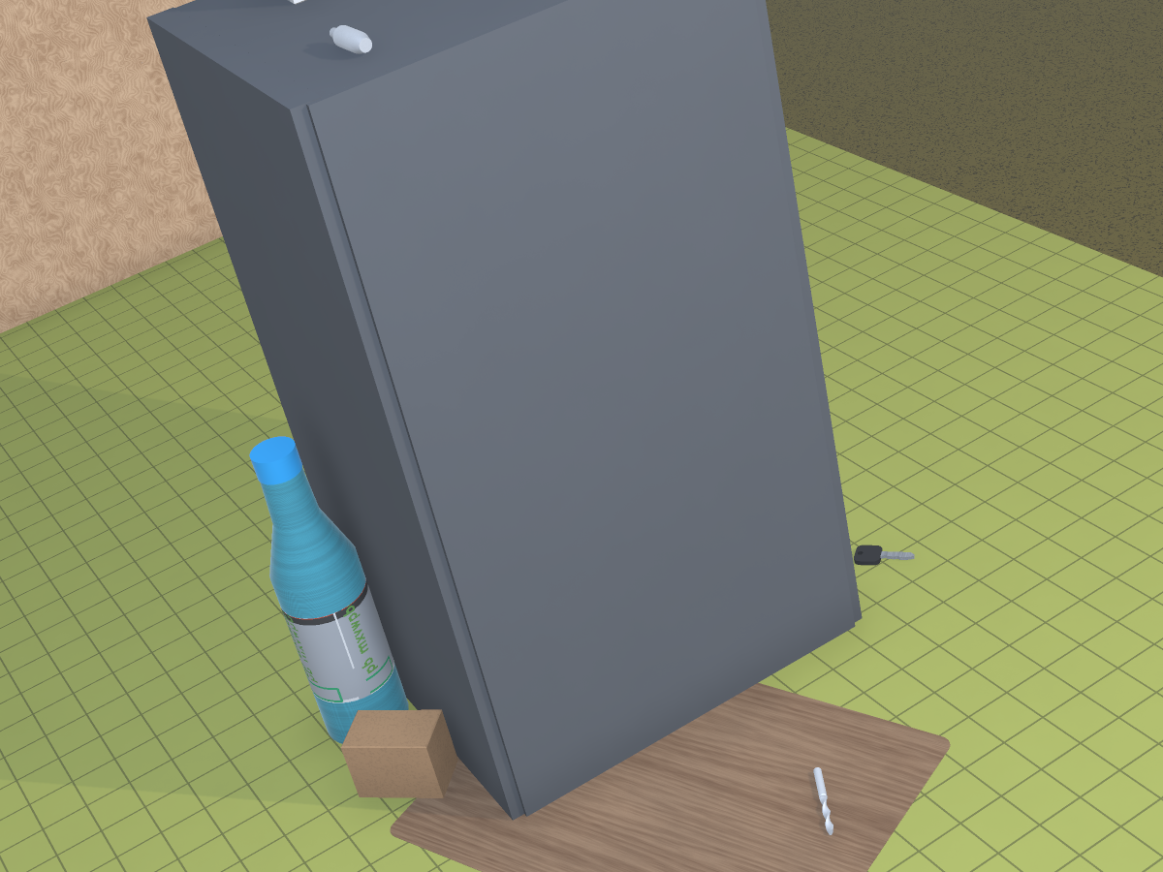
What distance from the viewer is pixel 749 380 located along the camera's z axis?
44.35 inches

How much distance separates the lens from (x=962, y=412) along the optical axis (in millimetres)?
1453

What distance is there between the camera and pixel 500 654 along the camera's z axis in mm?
1110

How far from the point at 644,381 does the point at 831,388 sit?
1.542 ft

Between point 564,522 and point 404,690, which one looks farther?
point 404,690

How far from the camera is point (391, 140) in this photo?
3.079 feet

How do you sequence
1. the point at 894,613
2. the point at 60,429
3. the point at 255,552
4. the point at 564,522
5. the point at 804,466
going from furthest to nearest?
1. the point at 60,429
2. the point at 255,552
3. the point at 894,613
4. the point at 804,466
5. the point at 564,522

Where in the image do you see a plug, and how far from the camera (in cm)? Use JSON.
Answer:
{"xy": [351, 39], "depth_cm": 94.8}

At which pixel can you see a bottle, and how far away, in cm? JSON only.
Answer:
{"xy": [324, 597], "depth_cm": 119.7}

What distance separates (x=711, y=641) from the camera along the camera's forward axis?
1.198 m

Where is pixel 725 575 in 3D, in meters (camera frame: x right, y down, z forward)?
(0.093, 0.090, 1.181)

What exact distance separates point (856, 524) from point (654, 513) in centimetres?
28.1

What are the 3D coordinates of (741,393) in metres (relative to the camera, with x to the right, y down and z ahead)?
(0.099, -0.026, 1.127)

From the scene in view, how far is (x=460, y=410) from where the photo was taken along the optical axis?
1025mm

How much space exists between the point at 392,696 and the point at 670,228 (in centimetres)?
41.0

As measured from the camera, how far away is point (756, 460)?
1.156m

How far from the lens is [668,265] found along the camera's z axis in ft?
3.479

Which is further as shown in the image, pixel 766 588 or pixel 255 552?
pixel 255 552

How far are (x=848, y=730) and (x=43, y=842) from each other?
1.818ft
